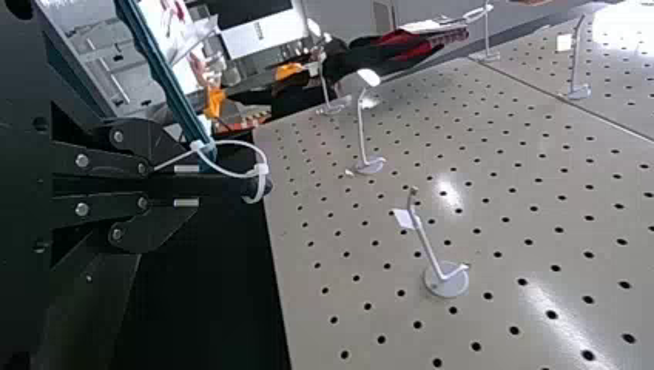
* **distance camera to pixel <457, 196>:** 0.337 meters
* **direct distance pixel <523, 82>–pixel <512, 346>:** 0.395 meters
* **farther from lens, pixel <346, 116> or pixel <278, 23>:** pixel <278, 23>
